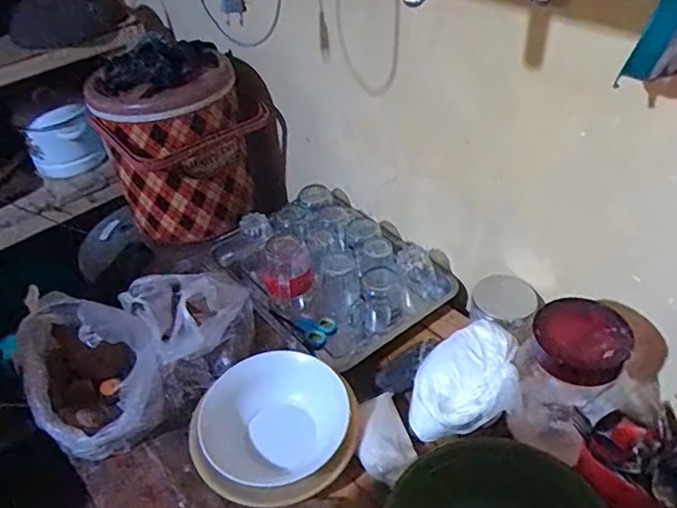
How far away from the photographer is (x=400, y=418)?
0.767 metres

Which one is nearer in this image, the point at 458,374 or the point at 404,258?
the point at 458,374

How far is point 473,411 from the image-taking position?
26.61 inches

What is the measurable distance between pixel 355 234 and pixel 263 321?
222 millimetres

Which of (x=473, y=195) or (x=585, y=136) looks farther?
(x=473, y=195)

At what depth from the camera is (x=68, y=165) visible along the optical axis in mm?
1487

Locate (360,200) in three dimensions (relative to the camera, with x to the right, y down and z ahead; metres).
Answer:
(0.042, -0.102, 1.088)

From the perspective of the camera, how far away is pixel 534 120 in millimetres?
743

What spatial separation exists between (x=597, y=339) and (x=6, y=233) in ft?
4.528

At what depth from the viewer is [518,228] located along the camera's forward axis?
832mm

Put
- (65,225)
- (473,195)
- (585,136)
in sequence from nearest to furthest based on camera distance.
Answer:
(585,136), (473,195), (65,225)

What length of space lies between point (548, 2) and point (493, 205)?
327 mm

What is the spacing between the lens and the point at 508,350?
69.6cm

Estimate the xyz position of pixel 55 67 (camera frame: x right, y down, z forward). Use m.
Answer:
(-0.655, -0.431, 1.327)

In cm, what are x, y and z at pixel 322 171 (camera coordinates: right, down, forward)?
(-3.3, -16.7, 115.4)

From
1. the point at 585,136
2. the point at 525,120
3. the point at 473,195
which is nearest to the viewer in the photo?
the point at 585,136

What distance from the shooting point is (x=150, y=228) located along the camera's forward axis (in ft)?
3.965

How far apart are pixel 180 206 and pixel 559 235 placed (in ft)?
2.416

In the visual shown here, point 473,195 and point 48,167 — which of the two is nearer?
point 473,195

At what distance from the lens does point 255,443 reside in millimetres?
815

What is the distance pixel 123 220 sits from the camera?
131.7cm

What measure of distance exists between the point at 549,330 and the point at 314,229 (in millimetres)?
513

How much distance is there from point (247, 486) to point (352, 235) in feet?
1.550
